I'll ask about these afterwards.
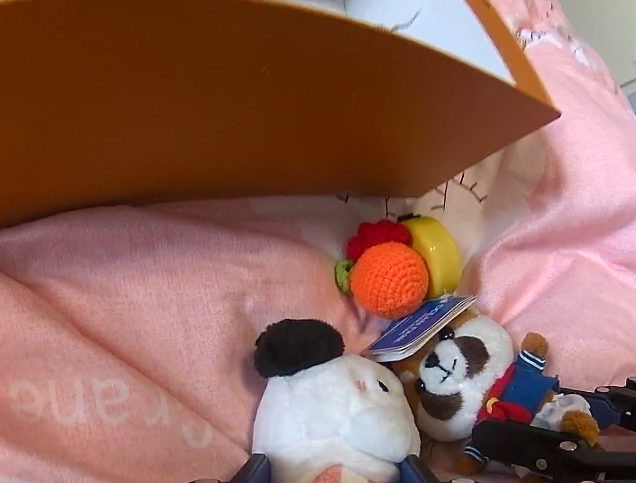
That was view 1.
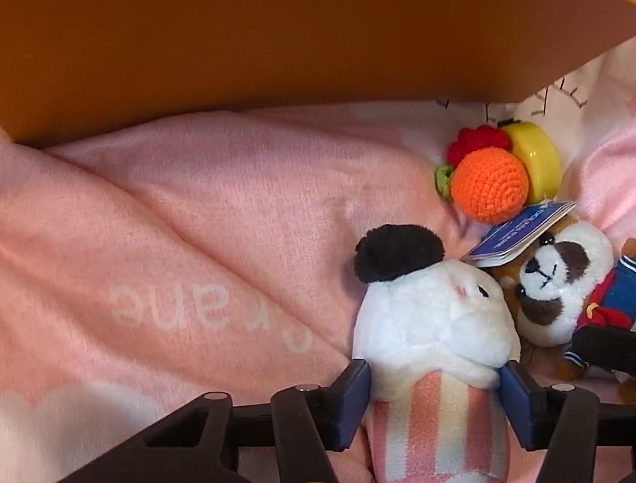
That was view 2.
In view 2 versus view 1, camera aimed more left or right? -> left
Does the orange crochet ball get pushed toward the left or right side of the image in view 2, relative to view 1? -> right
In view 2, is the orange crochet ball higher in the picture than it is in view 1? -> yes
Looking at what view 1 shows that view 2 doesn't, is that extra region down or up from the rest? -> up
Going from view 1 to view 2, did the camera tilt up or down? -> down
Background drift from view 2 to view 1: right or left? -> left
